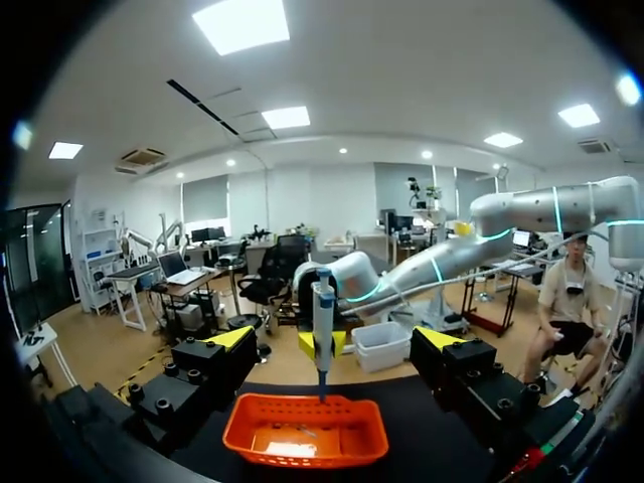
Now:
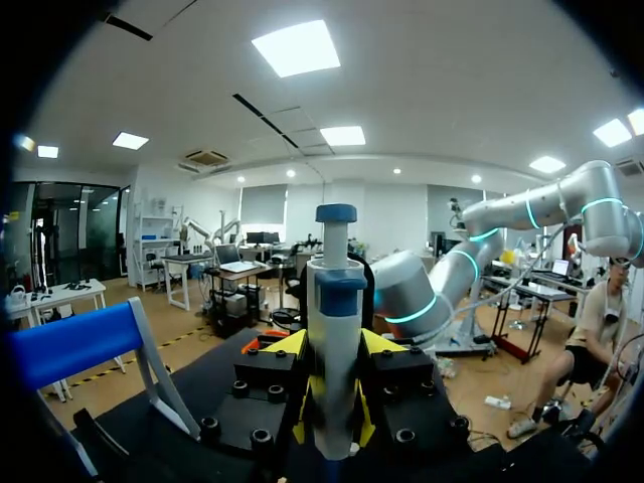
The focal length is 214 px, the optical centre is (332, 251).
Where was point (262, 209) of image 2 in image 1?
[204, 204]
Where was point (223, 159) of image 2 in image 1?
[160, 156]
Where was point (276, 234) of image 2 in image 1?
[221, 229]
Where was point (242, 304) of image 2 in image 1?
[197, 315]
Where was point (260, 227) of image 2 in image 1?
[204, 224]
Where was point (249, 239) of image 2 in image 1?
[194, 238]
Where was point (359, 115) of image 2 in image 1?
[304, 94]
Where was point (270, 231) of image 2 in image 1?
[214, 227]
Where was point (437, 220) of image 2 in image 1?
[386, 198]
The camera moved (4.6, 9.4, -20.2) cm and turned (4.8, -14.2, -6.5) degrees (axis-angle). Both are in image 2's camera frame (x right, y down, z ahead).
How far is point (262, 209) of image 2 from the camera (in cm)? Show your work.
Same point in image 1: (204, 204)
Lens distortion: too large to triangulate
Depth ≈ 592.7 cm
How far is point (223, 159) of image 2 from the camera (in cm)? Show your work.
Same point in image 1: (160, 156)
Lens distortion: too large to triangulate
Depth ≈ 358.2 cm
